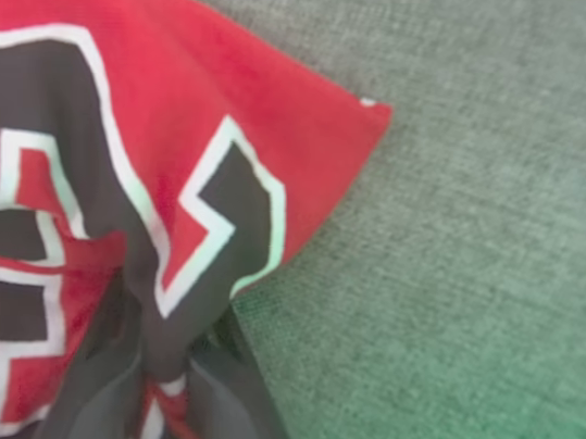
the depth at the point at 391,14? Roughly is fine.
9 cm
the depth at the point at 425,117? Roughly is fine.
9 cm
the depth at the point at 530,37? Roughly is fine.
9 cm
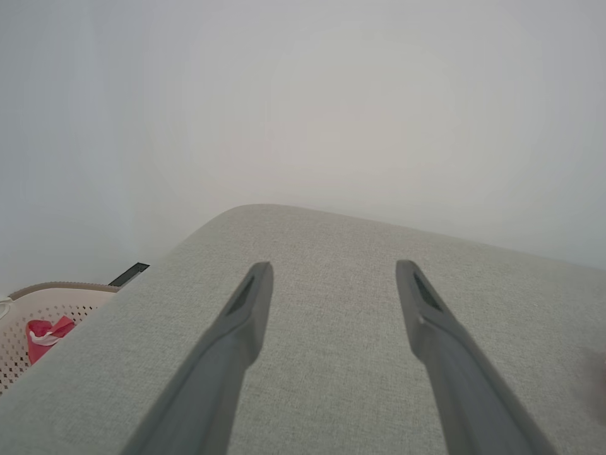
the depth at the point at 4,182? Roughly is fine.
55 cm
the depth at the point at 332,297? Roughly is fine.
32 cm
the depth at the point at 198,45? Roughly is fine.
57 cm
